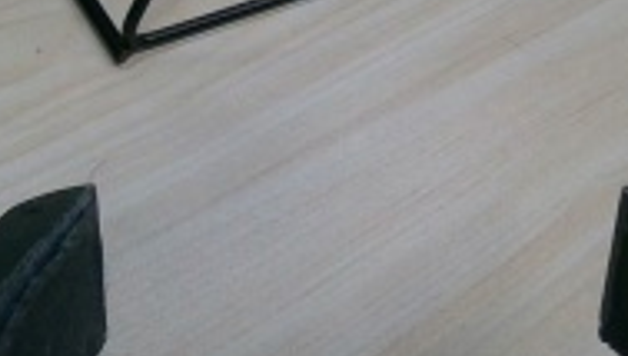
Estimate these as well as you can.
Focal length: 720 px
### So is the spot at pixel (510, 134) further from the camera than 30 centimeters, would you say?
No.

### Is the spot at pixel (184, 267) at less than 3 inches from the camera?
No.

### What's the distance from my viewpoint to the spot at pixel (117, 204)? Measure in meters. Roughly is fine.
The z-distance from the camera to the spot at pixel (117, 204) is 0.15 meters.

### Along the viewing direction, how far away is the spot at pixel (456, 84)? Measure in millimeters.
From where the picture was taken, the spot at pixel (456, 84) is about 193 millimeters away.

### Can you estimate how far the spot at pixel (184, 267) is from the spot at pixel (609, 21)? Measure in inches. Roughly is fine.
The vector from the spot at pixel (609, 21) to the spot at pixel (184, 267) has a length of 6 inches.

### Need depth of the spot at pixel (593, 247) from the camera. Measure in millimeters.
The distance from the camera to the spot at pixel (593, 247) is 172 millimeters.

